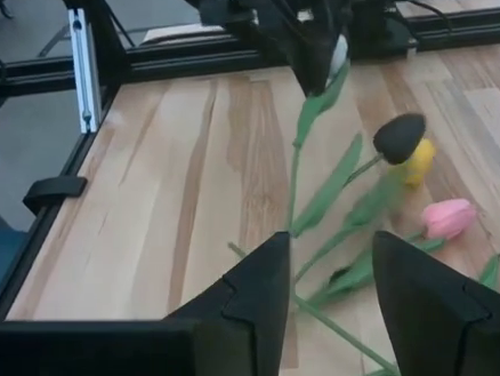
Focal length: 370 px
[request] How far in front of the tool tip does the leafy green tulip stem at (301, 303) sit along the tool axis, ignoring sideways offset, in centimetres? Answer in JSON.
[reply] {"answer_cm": 13}
